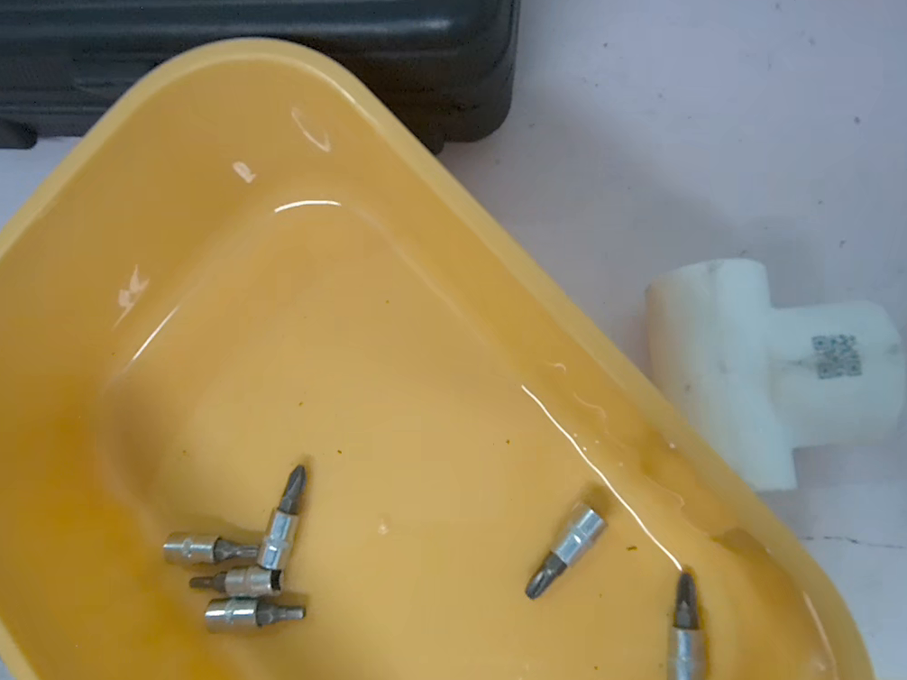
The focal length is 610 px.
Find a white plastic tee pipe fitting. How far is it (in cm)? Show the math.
Position in the image: (777, 381)
Endpoints: (721, 259), (826, 443)
Apparent size = √((826 - 721)² + (443 - 259)²) = 212 px
Real size ≈ 5.5 cm
Depth = focal length · real size / apparent size = 610 · 5.5 / 212 = 15.8 cm
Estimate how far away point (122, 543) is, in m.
0.21
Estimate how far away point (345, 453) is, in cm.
21.2
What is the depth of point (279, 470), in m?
0.22
